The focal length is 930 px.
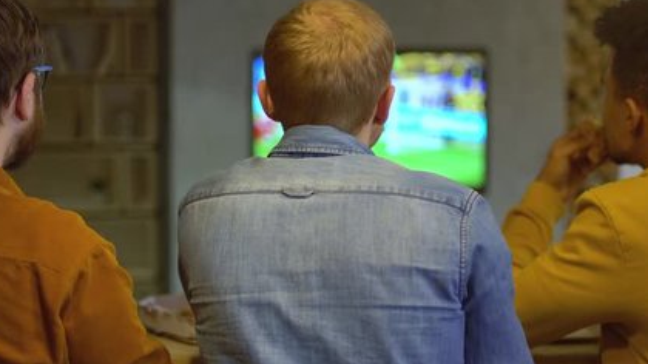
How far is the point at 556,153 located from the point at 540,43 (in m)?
3.14

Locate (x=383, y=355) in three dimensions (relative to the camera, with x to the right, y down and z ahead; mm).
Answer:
(61, 177, 953)

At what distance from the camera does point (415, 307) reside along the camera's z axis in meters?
0.95

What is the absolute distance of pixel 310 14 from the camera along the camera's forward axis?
104 centimetres

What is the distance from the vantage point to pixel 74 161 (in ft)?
16.4

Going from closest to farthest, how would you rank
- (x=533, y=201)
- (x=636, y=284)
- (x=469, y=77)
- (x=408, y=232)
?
(x=408, y=232) < (x=636, y=284) < (x=533, y=201) < (x=469, y=77)

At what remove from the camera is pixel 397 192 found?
96 centimetres

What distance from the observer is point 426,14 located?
4591mm

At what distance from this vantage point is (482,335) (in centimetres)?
101

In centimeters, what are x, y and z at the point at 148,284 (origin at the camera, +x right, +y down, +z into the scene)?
(-90, 53, 482)

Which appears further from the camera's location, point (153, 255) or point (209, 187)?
point (153, 255)

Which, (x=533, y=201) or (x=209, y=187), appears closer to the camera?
(x=209, y=187)

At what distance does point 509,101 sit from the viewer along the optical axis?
461 centimetres

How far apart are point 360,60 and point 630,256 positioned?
1.49 ft

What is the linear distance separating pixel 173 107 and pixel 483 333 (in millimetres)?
3736

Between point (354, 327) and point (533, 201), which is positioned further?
point (533, 201)

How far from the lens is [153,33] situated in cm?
482

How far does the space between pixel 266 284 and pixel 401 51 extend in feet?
12.2

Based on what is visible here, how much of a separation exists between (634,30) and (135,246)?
3.85 metres

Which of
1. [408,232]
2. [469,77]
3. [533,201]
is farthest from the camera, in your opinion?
[469,77]

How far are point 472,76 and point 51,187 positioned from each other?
2.28 m

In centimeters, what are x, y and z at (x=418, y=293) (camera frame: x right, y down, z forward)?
(10, 11, 95)

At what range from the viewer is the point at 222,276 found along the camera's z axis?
3.23ft
